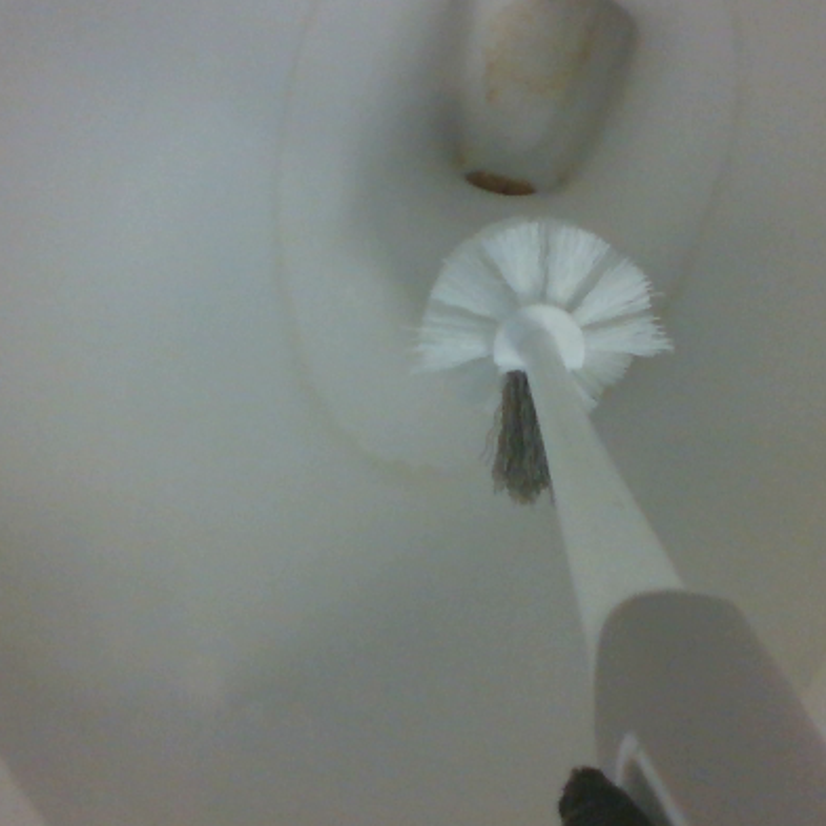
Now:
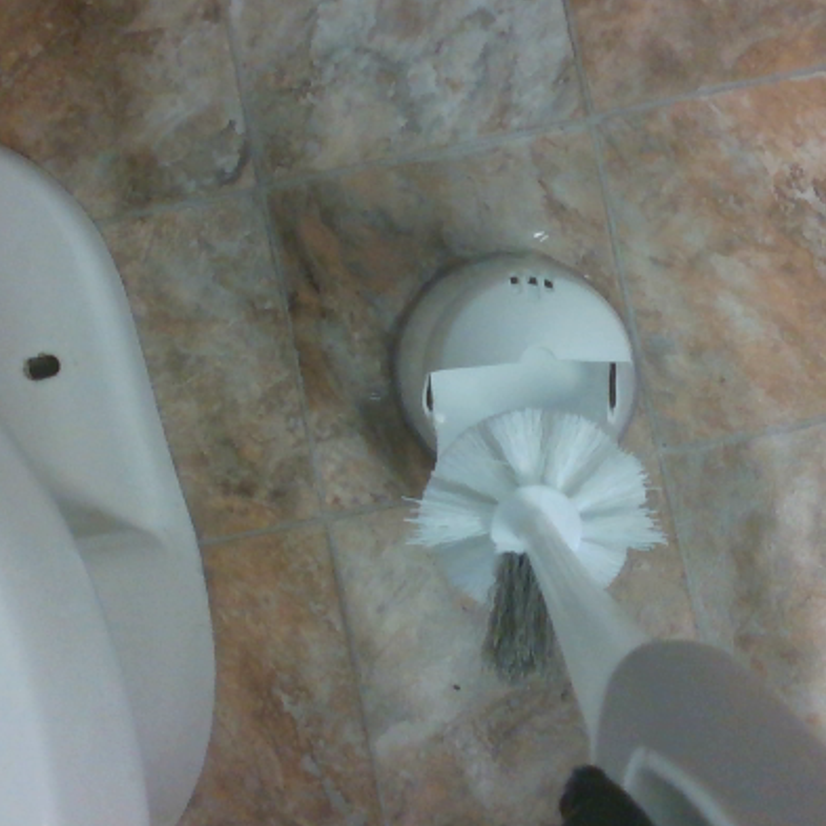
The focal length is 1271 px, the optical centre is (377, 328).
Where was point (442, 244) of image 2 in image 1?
out of view
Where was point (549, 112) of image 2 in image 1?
out of view
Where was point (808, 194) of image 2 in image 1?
out of view
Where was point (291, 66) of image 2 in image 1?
out of view
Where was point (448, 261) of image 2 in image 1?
out of view
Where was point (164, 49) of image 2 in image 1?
out of view
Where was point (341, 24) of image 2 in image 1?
out of view
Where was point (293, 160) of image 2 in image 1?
out of view
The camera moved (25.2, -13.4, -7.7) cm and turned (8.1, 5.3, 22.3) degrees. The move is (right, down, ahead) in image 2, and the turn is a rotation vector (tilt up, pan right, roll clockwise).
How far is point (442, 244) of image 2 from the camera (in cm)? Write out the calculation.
In image 1: out of view, so can't triangulate
Depth ≈ 74.3 cm
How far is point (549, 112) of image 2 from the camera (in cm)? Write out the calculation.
In image 1: out of view, so can't triangulate
Depth ≈ 74.6 cm
